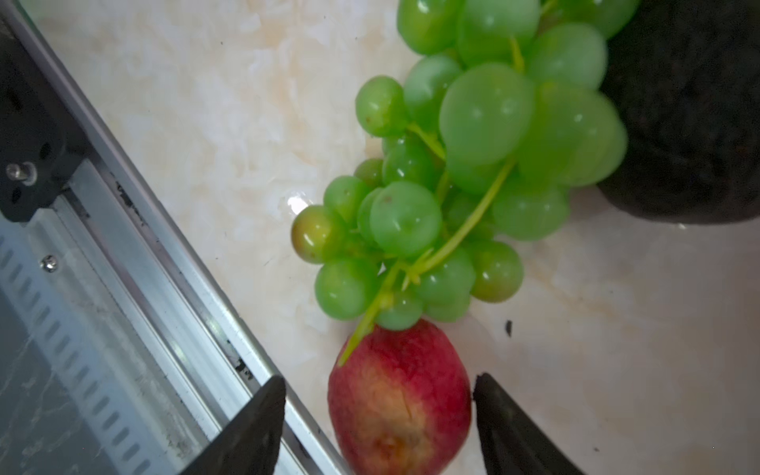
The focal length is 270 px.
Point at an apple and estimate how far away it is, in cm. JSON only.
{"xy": [399, 403], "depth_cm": 7.9}
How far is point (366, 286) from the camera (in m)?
0.074
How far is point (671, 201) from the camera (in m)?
0.068
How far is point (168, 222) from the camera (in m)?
0.148
